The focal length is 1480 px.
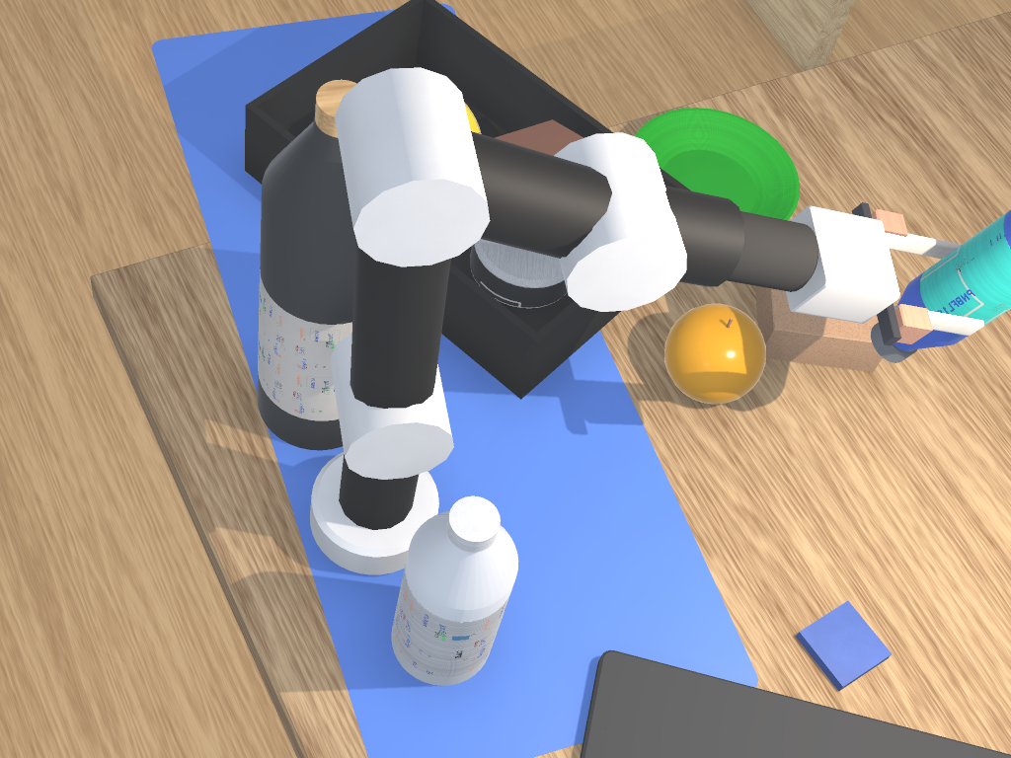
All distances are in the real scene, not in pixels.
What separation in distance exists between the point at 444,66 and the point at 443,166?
596 mm

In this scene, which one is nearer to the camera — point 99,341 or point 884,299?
point 884,299

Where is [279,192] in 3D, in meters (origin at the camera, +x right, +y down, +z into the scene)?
(-0.132, -0.109, 0.868)

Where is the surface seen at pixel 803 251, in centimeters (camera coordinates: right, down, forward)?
(16.9, -7.3, 84.0)

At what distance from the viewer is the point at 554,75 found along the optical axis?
2.305 m

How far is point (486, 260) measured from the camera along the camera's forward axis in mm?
1133

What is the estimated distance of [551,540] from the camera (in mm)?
1048

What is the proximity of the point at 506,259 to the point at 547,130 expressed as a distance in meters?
0.112

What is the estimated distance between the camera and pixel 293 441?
1054mm

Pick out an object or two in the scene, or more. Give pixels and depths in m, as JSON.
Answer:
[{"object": "bottle", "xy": [960, 288], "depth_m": 0.897}, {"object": "tile", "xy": [843, 645], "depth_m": 1.027}]

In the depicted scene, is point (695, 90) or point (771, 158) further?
point (695, 90)

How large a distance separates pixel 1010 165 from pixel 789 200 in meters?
0.239

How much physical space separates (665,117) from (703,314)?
0.807 ft

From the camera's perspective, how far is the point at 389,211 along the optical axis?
69.7cm

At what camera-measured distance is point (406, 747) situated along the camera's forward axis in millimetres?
948

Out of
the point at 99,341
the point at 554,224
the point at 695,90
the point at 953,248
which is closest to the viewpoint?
the point at 554,224

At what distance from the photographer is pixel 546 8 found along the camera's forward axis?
238.7 centimetres

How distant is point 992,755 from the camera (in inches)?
39.10
